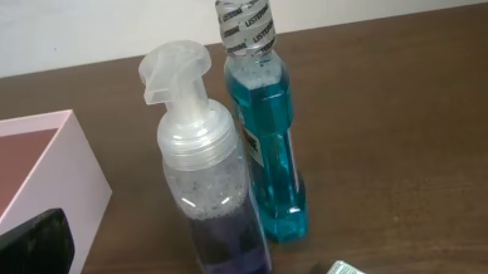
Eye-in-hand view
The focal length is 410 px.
end effector to the foam pump bottle near (198, 135) axial (centimetres):
10.4
